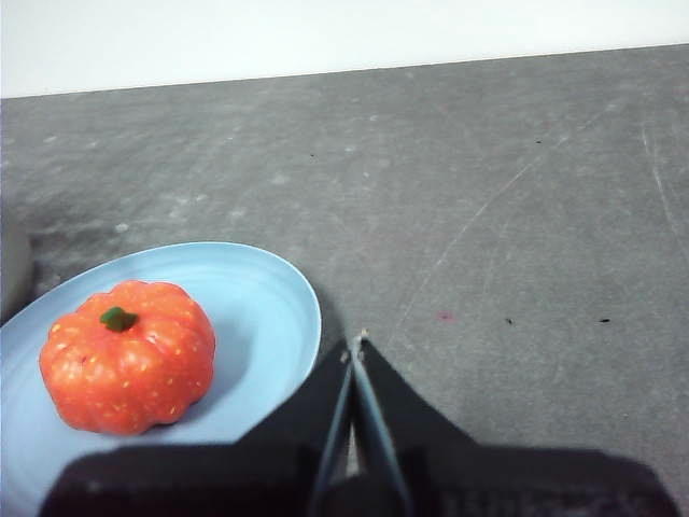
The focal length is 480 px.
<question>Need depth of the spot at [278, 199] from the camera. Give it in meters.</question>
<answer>0.436</answer>
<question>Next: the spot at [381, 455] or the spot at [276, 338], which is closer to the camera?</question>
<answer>spot at [381, 455]</answer>
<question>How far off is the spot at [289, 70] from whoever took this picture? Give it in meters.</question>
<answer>0.749</answer>
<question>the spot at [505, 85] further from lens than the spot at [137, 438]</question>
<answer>yep</answer>
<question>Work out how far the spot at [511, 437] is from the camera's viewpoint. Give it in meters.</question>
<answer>0.228</answer>
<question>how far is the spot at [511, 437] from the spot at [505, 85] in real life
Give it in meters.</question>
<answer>0.491</answer>
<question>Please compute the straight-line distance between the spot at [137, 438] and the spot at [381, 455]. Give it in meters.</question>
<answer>0.210</answer>
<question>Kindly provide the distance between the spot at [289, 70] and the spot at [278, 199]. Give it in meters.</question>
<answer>0.393</answer>
